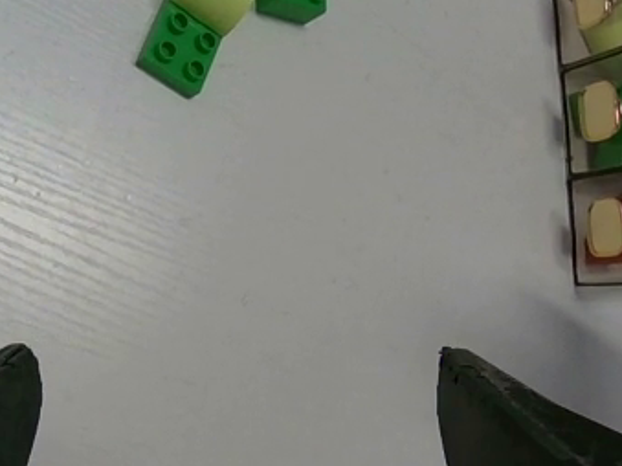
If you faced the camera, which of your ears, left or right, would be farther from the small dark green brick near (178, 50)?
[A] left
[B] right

[A]

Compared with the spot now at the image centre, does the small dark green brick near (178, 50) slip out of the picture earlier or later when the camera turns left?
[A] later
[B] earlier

[A]

